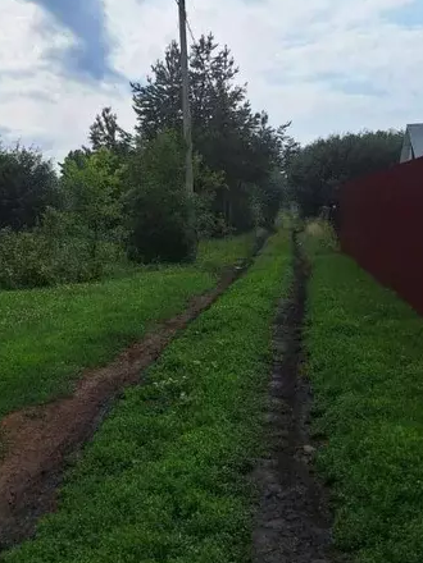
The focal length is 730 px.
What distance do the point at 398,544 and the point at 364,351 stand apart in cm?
435

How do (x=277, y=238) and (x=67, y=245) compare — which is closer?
(x=67, y=245)

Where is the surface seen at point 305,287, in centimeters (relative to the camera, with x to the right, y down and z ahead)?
(199, 11, 1560)

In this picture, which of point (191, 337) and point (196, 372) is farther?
point (191, 337)

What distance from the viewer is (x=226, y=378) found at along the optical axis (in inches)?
293

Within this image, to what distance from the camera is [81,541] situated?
4110 mm

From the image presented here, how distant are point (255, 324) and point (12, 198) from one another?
834 inches

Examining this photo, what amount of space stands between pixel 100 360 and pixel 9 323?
109 inches

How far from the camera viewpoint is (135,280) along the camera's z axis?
16.1m

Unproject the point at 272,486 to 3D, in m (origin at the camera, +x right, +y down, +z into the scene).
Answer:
(0.41, 1.39, 5.04)

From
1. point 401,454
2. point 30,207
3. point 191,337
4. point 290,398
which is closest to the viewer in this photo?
point 401,454

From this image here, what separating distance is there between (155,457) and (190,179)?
16917 mm

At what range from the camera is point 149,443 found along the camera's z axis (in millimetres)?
5701

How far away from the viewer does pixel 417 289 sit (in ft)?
38.4

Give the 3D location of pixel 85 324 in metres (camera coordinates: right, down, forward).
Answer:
(-1.79, 0.60, 10.36)

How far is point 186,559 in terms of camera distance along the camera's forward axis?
12.6 feet

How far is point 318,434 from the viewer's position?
6011 mm

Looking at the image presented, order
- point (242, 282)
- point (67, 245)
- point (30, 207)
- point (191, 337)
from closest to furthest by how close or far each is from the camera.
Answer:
point (191, 337) < point (242, 282) < point (67, 245) < point (30, 207)

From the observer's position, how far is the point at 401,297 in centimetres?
1327

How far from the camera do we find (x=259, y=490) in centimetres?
496

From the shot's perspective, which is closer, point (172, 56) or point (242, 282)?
point (242, 282)

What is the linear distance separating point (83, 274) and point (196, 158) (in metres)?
7.68

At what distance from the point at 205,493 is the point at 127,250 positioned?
1740cm
